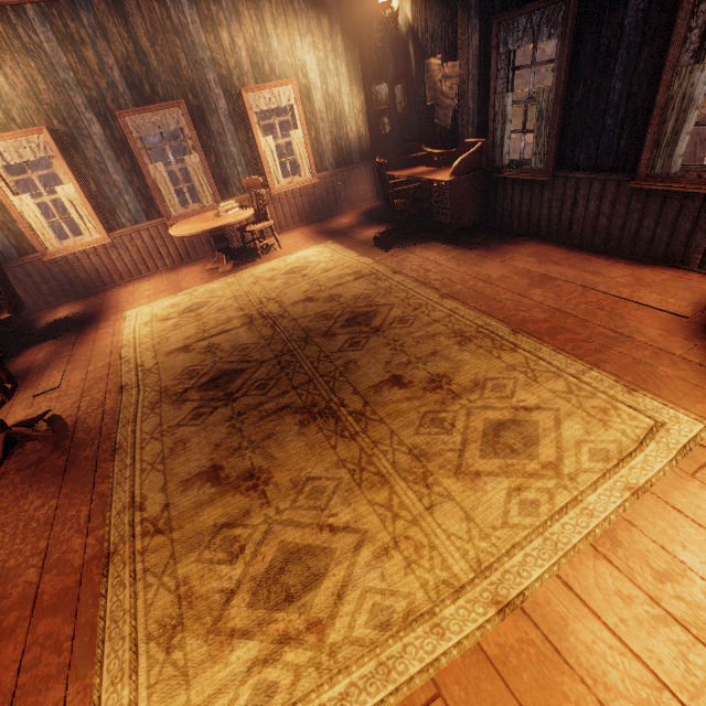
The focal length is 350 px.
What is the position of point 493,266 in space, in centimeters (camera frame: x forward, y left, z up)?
(441, -176, 108)

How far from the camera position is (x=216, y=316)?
4.57 meters

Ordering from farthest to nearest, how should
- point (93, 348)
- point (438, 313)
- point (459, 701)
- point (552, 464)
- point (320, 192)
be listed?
point (320, 192), point (93, 348), point (438, 313), point (552, 464), point (459, 701)

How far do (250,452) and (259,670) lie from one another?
1.26 metres

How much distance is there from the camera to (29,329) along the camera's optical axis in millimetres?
5523

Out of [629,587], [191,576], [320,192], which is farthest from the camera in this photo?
[320,192]

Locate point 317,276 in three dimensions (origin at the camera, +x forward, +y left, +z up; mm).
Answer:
(5020, 510, 1090)

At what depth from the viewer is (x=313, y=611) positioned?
1.70 metres

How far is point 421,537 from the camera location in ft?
6.18

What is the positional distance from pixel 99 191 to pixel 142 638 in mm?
6600

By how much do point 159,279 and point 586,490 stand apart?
6.83 meters

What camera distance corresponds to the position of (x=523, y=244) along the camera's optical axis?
4777 mm

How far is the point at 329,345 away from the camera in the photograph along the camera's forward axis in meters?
3.52

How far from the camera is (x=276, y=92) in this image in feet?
20.7

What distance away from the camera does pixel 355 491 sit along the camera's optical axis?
2.17 metres

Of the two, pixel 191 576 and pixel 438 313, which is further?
pixel 438 313

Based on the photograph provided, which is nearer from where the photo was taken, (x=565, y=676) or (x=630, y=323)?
(x=565, y=676)

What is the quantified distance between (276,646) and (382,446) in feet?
3.94

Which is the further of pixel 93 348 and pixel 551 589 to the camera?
pixel 93 348

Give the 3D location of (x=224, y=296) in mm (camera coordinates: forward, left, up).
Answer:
(5027, 1830, 809)

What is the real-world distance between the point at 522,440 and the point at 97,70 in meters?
7.41

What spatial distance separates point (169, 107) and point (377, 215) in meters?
3.96

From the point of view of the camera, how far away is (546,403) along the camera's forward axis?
2.47 m
